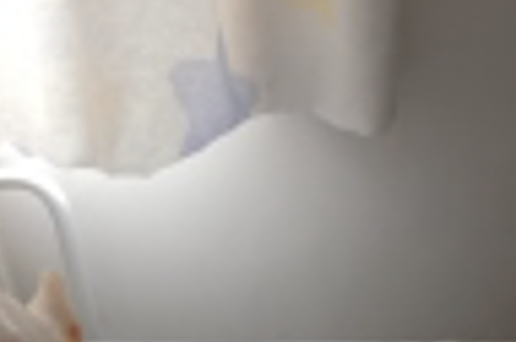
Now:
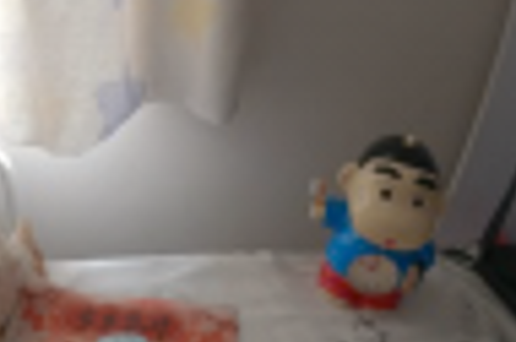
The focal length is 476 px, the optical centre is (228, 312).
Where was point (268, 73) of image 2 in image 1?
[430, 74]
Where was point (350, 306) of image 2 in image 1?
out of view
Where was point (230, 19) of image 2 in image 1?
out of view
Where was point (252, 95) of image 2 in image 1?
[409, 106]
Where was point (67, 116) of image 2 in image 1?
[127, 111]
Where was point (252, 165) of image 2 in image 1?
[412, 213]
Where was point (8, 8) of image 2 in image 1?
out of view
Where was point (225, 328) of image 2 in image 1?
out of view
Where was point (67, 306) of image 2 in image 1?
out of view
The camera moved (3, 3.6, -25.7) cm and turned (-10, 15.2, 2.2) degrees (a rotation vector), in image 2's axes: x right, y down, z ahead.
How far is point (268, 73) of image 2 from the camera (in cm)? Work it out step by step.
Same point in image 1: (430, 74)
Lens distortion: too large to triangulate
Estimated depth ≈ 68.6 cm
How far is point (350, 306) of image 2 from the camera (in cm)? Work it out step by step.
Same point in image 1: out of view, so can't triangulate
Estimated depth ≈ 59.3 cm
